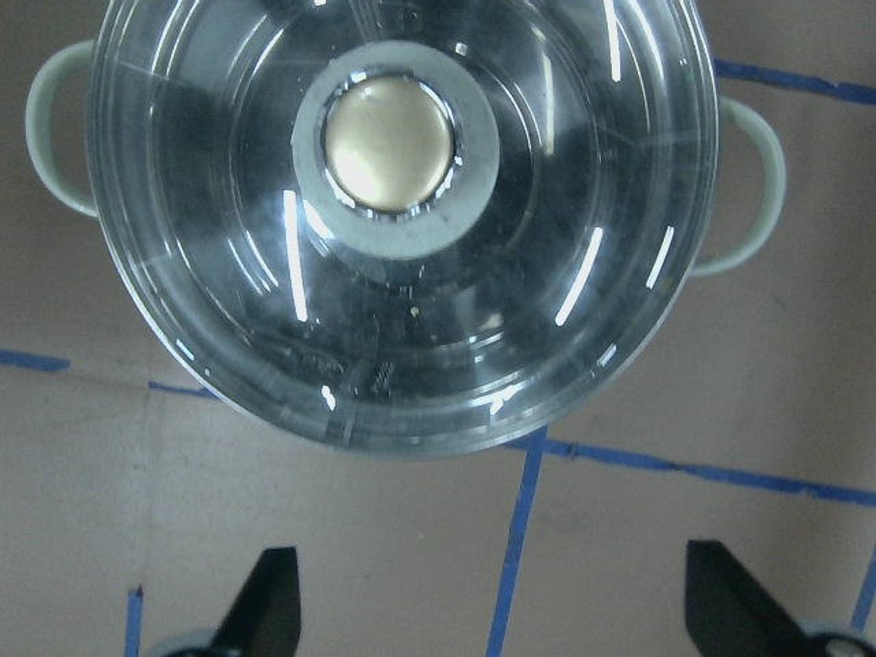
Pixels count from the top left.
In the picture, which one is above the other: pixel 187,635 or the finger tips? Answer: The finger tips
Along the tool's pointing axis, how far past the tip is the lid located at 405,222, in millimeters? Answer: 48 mm
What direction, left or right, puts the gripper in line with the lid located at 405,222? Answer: Left
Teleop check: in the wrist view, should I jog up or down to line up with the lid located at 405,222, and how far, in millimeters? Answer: Up: 88 mm
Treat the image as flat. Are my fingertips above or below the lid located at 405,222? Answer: Below
